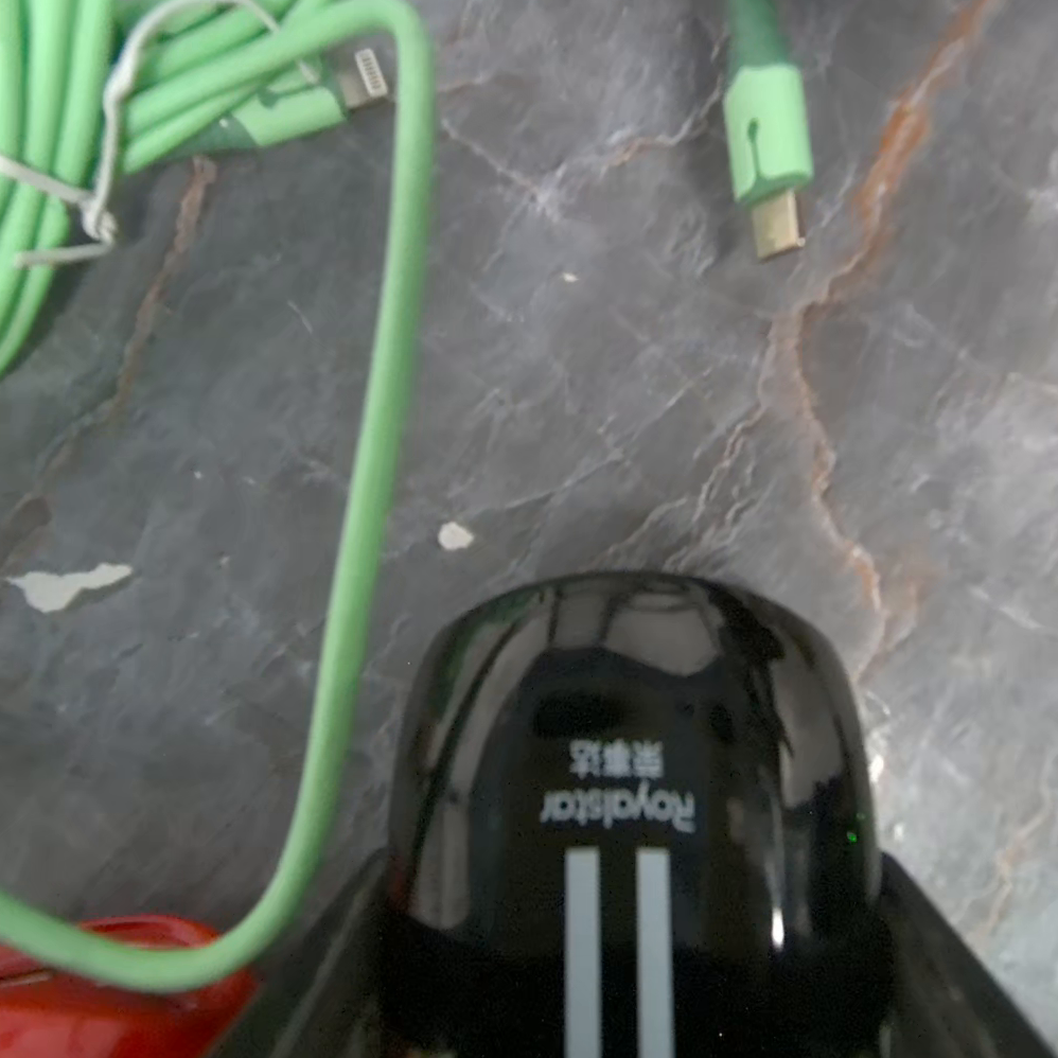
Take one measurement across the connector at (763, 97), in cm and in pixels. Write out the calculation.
True span: about 1.0 cm
Edge pixels: (722, 102), (804, 93)
Span in pixels = sqrt((804 - 722)^2 + (102 - 93)^2) = 82 px
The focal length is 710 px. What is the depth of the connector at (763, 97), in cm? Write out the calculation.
Depth = focal length * true span / span in pixels = 710 * 1.0 / 82 = 8.7 cm
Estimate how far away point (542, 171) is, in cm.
10.9
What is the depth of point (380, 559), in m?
0.104
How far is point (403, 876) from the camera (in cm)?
7.4
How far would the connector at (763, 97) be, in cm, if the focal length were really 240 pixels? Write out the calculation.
Depth = focal length * true span / span in pixels = 240 * 1.0 / 82 = 2.9 cm
